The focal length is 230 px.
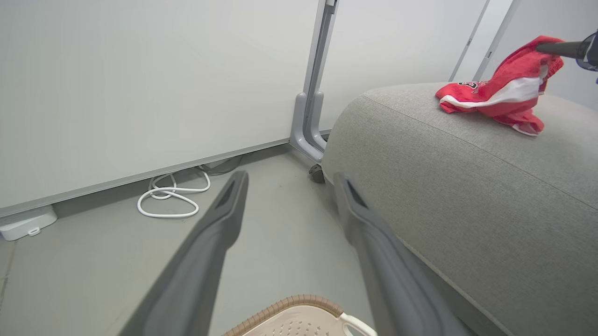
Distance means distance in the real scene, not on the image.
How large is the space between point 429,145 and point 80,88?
2.037ft

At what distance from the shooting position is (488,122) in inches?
14.37

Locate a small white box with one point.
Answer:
(23, 224)

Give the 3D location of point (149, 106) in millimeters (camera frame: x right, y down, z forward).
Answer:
(-320, -117, 485)

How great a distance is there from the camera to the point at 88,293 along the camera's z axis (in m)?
0.389

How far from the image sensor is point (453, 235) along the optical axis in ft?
1.168

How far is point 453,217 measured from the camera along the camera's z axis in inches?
13.77

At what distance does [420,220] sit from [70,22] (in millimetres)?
669

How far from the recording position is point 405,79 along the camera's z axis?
41.95 inches

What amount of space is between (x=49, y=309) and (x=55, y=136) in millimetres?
307

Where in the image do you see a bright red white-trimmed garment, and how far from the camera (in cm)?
(490,93), 36.1 cm

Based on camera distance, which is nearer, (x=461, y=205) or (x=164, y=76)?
(x=461, y=205)

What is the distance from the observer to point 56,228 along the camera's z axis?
478 mm

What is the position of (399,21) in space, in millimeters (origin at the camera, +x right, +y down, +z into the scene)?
(372, -512, 823)

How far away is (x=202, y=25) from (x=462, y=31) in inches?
50.79

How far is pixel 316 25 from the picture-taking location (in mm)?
637

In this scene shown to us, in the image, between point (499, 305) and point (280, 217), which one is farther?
point (280, 217)

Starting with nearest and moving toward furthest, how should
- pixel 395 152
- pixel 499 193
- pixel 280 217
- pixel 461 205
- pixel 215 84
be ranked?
pixel 499 193
pixel 461 205
pixel 395 152
pixel 215 84
pixel 280 217

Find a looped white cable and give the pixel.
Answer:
[170, 198]

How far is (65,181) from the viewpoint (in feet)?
1.492
